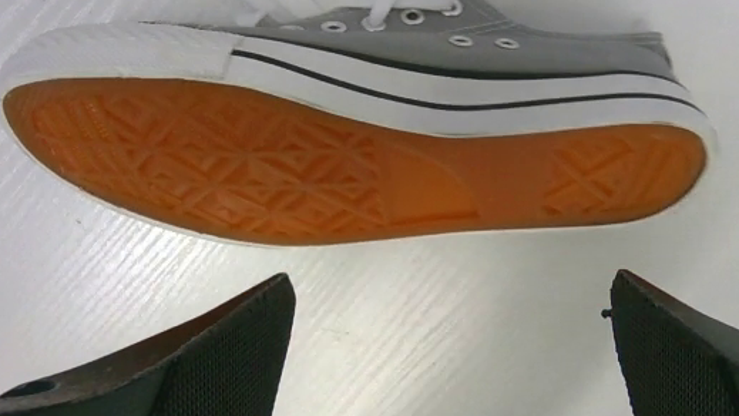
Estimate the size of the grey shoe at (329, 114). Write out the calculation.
Real size: about 23.1 cm
Edge pixels: (14, 136), (686, 91)
Apparent size = sqrt((686 - 14)^2 + (136 - 91)^2) = 674 px
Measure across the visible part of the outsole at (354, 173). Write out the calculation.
Real size: about 23.7 cm
Edge pixels: (24, 143), (672, 203)
Apparent size = sqrt((672 - 24)^2 + (203 - 143)^2) = 651 px
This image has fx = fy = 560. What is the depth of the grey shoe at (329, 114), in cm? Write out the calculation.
Depth = focal length * real size / apparent size = 560 * 23.1 / 674 = 19.2 cm
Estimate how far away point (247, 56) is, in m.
0.17
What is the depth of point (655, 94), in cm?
19.4
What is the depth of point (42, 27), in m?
0.21
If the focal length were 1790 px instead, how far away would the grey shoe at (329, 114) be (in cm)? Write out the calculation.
Depth = focal length * real size / apparent size = 1790 * 23.1 / 674 = 61.3 cm
